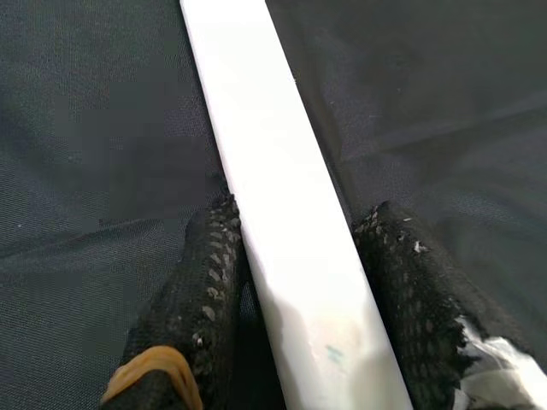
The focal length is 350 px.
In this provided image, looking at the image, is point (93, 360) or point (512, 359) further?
point (93, 360)

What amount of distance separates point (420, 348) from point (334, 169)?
68 millimetres

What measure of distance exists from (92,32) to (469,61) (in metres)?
0.152

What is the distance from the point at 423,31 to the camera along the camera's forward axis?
5.81 inches

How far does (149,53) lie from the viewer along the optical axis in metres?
0.131

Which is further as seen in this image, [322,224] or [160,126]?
[160,126]

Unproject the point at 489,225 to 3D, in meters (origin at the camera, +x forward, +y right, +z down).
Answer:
(0.115, 0.072, 0.008)

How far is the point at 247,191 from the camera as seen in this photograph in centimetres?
9.0

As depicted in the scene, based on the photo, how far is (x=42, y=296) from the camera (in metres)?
0.100

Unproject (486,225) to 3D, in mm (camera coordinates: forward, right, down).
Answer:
(115, 71, 8)

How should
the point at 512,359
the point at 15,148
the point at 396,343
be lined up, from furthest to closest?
the point at 15,148
the point at 396,343
the point at 512,359

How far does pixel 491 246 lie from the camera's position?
0.112 m

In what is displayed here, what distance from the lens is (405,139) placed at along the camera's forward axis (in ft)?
0.408

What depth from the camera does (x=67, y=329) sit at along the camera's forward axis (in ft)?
0.307

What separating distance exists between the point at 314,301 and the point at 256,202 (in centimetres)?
2.8

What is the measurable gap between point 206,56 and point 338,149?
0.054 m

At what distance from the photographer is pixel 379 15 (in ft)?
0.482

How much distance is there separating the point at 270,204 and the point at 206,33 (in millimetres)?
67

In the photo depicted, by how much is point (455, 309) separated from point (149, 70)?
0.124 m

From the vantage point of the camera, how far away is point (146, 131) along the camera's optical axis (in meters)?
0.120

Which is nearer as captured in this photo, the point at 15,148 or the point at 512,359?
the point at 512,359

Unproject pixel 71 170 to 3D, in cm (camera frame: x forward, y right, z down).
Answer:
(11.4, -6.7, -1.1)

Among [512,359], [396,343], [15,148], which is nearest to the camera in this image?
[512,359]
